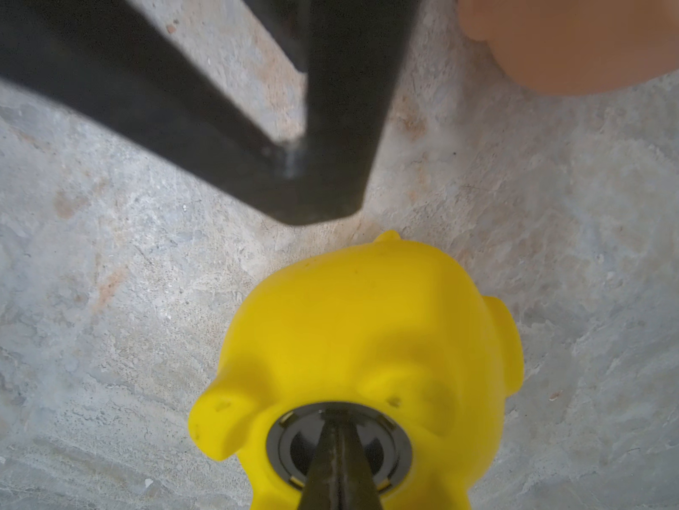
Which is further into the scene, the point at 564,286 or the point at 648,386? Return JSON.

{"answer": "point at 648,386"}

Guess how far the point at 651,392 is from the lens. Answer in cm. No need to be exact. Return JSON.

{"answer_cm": 25}

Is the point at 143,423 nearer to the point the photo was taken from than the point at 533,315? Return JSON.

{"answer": true}

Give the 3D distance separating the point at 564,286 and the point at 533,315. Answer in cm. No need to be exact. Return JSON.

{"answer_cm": 3}

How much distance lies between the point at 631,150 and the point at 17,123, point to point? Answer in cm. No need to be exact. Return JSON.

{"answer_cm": 35}

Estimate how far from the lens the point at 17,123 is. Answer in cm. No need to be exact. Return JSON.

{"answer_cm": 14}

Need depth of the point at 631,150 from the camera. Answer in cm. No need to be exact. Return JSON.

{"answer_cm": 20}

